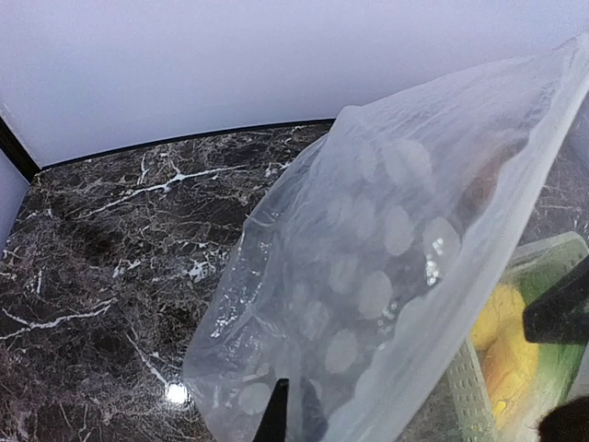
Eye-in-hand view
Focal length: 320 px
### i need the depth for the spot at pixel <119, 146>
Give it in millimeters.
530

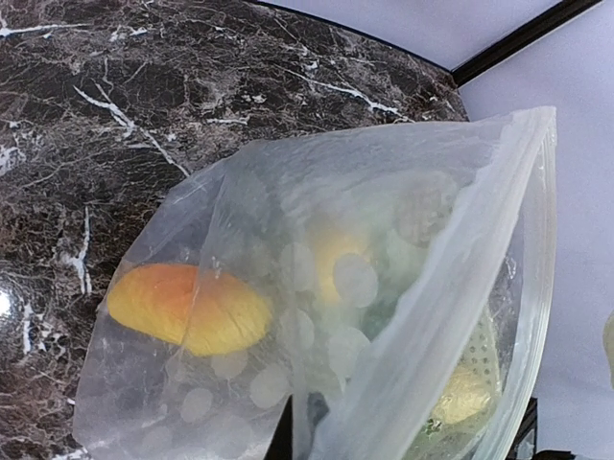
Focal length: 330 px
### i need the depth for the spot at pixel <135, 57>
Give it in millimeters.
276

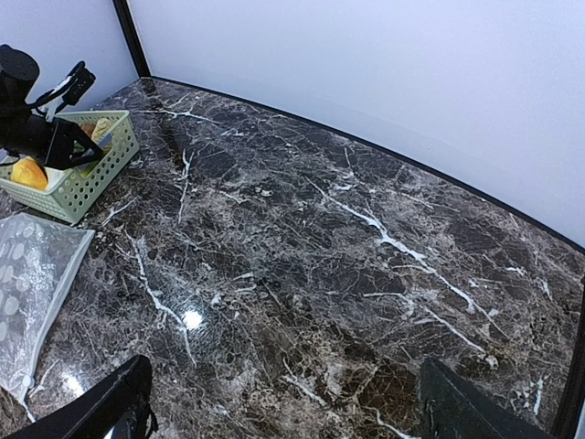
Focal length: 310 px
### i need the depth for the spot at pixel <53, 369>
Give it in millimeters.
279

